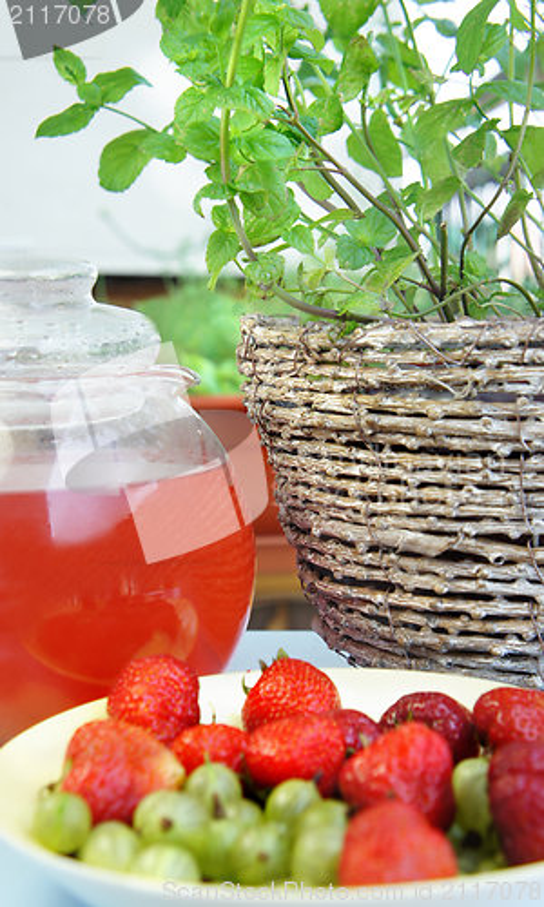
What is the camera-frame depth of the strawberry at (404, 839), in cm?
28.5
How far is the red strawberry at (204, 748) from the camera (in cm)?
37.7
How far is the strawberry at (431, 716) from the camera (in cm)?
40.9
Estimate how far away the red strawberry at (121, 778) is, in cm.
35.0
